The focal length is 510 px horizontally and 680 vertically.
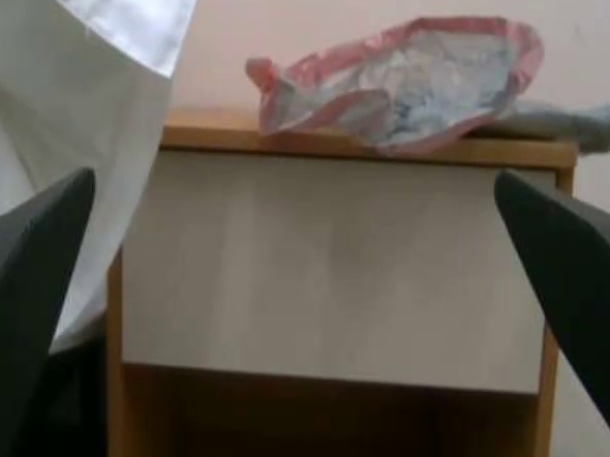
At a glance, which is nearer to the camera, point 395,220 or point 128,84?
point 128,84

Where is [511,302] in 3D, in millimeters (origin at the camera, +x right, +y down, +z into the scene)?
(171, 45, 448)

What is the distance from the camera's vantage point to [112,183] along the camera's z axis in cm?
30.8

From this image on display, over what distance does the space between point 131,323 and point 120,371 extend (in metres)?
0.036

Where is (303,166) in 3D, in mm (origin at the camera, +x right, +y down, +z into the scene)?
(-2, -39, 420)

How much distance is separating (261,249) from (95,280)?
0.506 feet

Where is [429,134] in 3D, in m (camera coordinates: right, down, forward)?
(0.087, -0.050, 0.365)

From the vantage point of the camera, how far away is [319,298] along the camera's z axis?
1.448 feet

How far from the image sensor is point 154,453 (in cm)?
58.5

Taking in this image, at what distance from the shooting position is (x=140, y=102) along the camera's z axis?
0.961ft

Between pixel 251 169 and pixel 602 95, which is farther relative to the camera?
pixel 602 95

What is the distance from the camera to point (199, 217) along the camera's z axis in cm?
42.6

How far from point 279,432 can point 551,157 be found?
0.515 meters

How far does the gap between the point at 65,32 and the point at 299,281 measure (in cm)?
25.8

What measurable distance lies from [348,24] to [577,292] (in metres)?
0.663

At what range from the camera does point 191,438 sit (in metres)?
0.753

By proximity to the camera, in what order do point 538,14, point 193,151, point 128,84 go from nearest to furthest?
point 128,84 < point 193,151 < point 538,14

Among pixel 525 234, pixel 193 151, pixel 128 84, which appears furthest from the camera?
pixel 193 151

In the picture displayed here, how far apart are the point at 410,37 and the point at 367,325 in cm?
21.7

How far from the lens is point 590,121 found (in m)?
0.460

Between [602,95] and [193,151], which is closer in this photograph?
[193,151]

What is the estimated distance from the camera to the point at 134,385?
0.484 meters

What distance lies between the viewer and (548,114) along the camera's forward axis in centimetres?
45.1
